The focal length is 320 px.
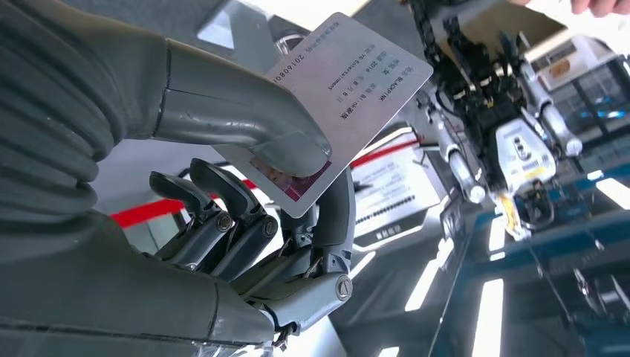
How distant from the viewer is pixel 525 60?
1854mm

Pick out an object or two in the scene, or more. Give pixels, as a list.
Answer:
- ID card (338, 104)
